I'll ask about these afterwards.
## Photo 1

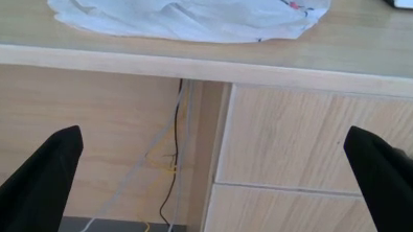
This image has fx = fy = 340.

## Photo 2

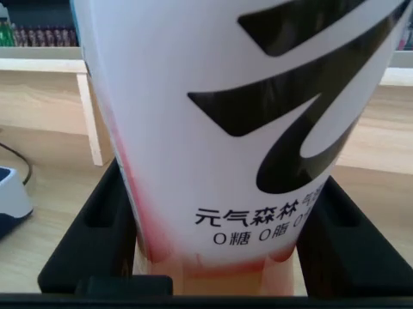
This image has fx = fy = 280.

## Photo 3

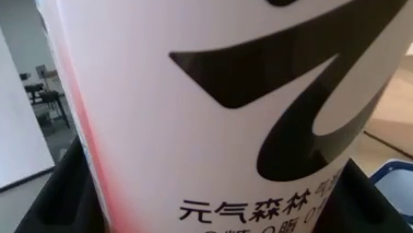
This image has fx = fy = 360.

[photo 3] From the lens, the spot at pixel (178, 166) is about 0.06 m away.
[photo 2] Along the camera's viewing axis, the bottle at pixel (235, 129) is 0.05 m out.
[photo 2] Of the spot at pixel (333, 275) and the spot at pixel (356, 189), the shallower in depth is the spot at pixel (333, 275).
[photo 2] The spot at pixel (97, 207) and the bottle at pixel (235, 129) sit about 0.05 m from each other.
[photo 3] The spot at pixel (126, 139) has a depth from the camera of 0.06 m.
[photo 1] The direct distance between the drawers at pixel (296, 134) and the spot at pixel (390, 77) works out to 0.09 m.
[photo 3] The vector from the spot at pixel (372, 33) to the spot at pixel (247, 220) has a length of 0.04 m.
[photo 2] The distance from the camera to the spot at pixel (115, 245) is 0.07 m.
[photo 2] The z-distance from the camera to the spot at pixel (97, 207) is 0.08 m.
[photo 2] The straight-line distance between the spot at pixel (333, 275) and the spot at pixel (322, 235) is 0.01 m.
